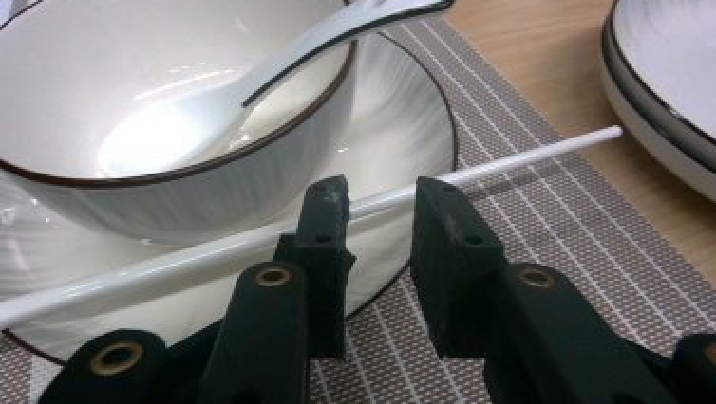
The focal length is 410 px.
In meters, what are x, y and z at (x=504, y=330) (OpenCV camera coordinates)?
(0.023, 0.021, 0.067)

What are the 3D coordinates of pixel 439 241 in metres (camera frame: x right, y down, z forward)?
(0.015, 0.008, 0.079)

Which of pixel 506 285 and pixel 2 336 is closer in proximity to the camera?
pixel 506 285

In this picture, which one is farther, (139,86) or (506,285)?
(139,86)

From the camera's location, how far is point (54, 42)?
135 millimetres

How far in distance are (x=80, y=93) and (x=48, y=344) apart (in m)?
0.08

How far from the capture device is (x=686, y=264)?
0.508ft

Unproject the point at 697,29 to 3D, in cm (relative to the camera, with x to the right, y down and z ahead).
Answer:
(17.4, -8.9, 21.7)

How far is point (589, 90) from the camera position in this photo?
0.22 m

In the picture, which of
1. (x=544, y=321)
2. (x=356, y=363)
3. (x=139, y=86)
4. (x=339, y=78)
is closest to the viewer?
(x=544, y=321)

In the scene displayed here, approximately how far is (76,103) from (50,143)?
0.067 feet

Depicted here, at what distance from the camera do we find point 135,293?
0.14m

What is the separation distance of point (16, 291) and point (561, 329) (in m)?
0.15

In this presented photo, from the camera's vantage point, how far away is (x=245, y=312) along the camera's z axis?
6.0cm

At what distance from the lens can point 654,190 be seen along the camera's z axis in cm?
17.6

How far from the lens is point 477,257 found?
2.82 inches

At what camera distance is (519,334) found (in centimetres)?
6.1

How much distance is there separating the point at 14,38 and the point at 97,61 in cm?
2.5

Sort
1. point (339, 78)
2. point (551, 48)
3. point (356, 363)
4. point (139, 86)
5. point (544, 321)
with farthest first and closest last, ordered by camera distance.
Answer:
point (551, 48)
point (139, 86)
point (356, 363)
point (339, 78)
point (544, 321)

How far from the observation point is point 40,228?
0.15 meters

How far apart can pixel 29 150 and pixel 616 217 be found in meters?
0.21

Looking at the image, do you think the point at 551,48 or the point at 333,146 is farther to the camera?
the point at 551,48

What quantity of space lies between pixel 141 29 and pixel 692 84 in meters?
0.24
